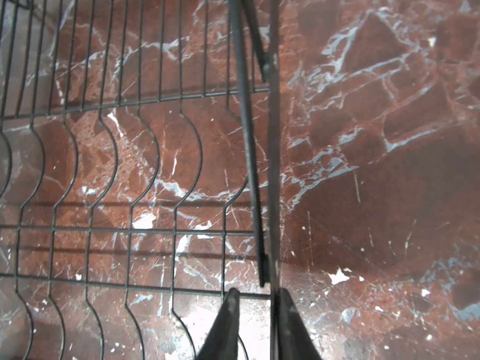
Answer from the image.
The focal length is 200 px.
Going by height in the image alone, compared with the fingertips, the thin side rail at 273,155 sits higher.
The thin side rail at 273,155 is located 3.7 inches from the end effector's fingertips.
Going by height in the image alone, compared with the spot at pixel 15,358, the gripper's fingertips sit higher.
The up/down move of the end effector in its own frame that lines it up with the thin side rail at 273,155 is 1.4 inches up.
